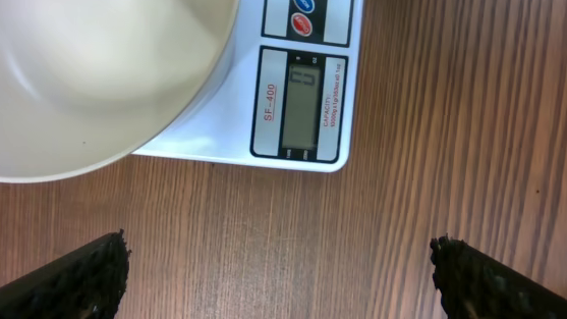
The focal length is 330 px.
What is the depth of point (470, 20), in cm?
21.7
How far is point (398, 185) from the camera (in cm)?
22.0
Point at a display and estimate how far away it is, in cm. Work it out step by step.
Position in the image: (300, 121)
Edges: (298, 148), (306, 67)
Apparent size = sqrt((306 - 298)^2 + (148 - 67)^2) = 81 px
Real size ≈ 5.0 cm
Depth = focal length * real size / apparent size = 330 * 5.0 / 81 = 20.4 cm
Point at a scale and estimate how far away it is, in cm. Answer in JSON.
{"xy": [273, 121], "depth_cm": 20.2}
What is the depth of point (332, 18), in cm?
20.4
